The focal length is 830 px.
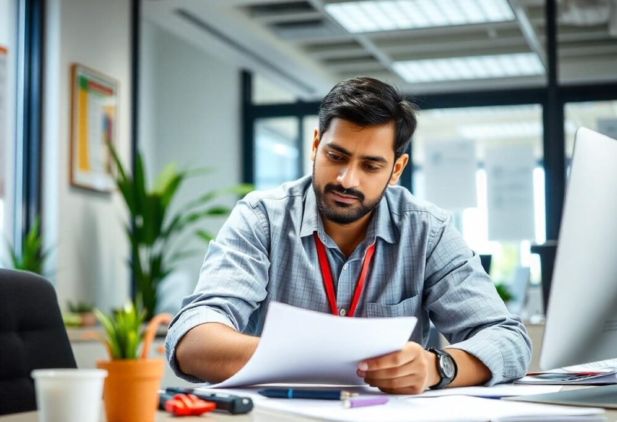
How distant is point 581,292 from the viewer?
45.0 inches

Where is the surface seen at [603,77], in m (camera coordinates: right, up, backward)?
(1.94, 0.88, -5.44)

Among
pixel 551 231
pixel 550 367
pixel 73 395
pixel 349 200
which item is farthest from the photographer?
pixel 551 231

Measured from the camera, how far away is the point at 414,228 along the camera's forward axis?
1.77m

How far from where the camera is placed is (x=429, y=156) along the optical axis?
5.87 m

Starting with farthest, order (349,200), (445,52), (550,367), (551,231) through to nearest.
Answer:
(445,52), (551,231), (349,200), (550,367)

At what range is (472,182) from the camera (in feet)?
18.6

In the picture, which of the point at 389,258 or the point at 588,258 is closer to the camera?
the point at 588,258

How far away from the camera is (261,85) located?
22.2 feet

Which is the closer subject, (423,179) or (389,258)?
(389,258)

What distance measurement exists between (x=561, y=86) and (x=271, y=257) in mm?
4177

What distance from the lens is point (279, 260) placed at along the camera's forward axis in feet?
5.70

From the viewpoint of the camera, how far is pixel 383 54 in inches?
250

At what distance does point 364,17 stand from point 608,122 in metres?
1.71

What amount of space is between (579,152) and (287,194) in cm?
81

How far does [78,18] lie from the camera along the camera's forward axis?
454 centimetres

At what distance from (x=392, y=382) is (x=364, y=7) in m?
4.31

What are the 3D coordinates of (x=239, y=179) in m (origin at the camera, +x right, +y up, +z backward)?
(-0.55, 0.25, -6.55)

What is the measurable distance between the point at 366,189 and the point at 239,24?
3.92 meters

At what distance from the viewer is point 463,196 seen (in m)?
5.70

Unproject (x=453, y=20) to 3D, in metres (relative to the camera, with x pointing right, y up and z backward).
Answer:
(0.97, 1.27, -5.54)

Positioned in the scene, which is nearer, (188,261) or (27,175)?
(27,175)

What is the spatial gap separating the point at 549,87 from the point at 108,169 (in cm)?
283
